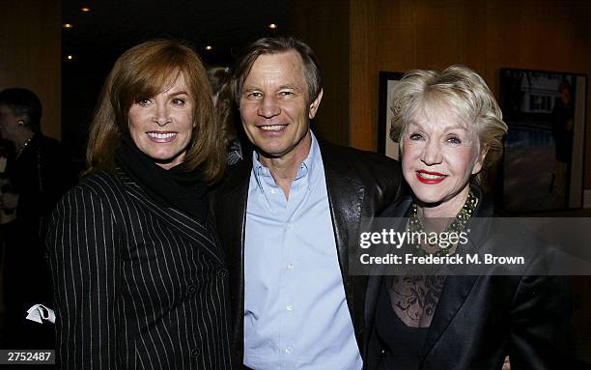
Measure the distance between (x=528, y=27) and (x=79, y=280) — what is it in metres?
3.59

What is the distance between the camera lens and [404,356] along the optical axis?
1.28 metres

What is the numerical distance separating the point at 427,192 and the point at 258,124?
0.58m

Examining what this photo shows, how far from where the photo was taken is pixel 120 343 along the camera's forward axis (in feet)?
4.02

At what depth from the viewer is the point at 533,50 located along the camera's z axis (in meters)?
3.76

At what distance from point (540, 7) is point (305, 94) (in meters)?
2.85

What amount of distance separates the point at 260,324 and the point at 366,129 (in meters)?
1.89

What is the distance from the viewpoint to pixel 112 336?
46.5 inches

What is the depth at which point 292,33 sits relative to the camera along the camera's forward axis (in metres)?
3.91

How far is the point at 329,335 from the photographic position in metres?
1.56

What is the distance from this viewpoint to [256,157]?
1756mm

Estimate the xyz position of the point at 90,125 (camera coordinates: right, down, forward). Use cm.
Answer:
(-58, -17, 150)

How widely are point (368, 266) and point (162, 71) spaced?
767 mm

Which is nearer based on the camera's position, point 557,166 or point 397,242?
point 397,242

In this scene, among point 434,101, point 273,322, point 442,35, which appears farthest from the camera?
point 442,35

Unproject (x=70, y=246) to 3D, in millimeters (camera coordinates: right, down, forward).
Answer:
(-482, 132, 1138)

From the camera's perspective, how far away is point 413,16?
335 cm

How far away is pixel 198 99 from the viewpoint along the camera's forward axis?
1.47 meters

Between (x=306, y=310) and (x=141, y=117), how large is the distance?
709 mm

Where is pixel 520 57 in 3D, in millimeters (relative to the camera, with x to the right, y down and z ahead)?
(1572, -889, 3715)

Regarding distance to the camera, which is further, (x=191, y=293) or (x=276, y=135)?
(x=276, y=135)

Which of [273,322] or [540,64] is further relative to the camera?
[540,64]

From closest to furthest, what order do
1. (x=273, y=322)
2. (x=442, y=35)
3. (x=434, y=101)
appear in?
(x=434, y=101)
(x=273, y=322)
(x=442, y=35)
